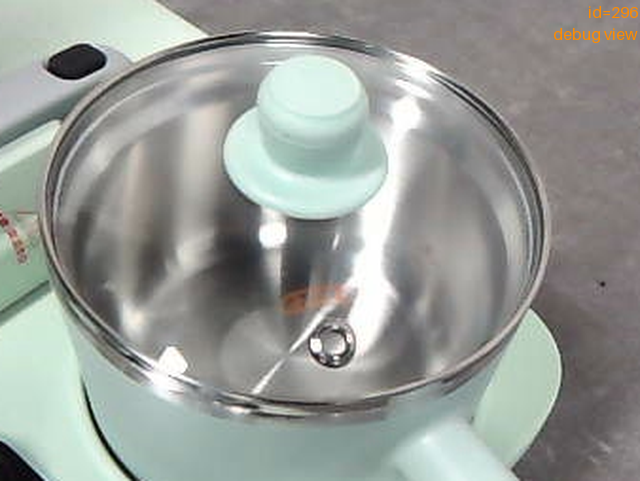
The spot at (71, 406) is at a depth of 31.5 cm.
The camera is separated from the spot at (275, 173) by 25.1 cm.
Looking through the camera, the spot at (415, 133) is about 31.2 cm away.
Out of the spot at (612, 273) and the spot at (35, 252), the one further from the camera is the spot at (612, 273).
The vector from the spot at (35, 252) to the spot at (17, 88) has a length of 6.1 cm.
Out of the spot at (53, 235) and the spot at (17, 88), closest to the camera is the spot at (53, 235).
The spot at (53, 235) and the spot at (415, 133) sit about 13.0 cm from each other.
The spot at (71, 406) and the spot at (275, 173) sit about 13.0 cm from each other.
